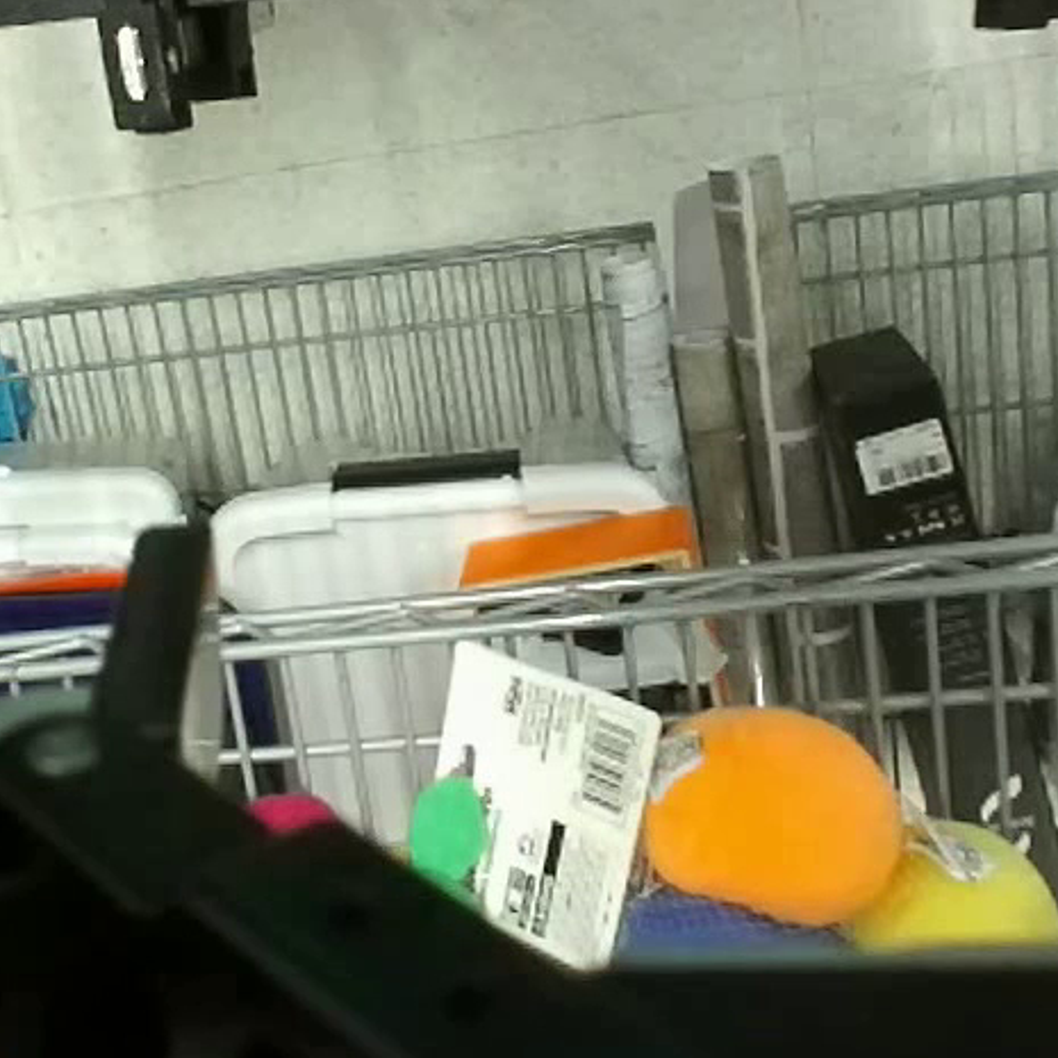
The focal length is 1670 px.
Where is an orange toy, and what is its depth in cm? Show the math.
Position in the image: (772, 815)
Opposite edges: (656, 784), (901, 845)
Span in the image = sqrt((901 - 656)**2 + (845 - 784)**2) = 252 px
Physical span ~ 7.9 cm
Distance = focal length * physical span / span in the image = 1670 * 7.9 / 252 = 52.4 cm
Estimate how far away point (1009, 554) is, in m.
0.56
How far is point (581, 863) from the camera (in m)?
0.57
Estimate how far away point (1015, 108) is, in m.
1.22
